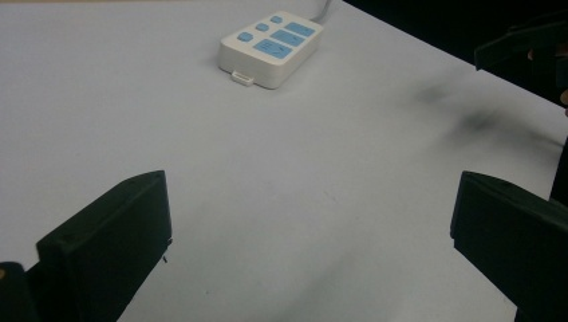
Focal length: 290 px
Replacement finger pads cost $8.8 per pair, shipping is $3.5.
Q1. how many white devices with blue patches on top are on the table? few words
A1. Just one

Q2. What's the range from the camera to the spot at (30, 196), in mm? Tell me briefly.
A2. About 162 millimetres from the camera.

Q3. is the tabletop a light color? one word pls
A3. Yes

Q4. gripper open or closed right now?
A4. It's open

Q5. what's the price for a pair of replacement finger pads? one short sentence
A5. A pair of replacement finger pads costs $8.8.

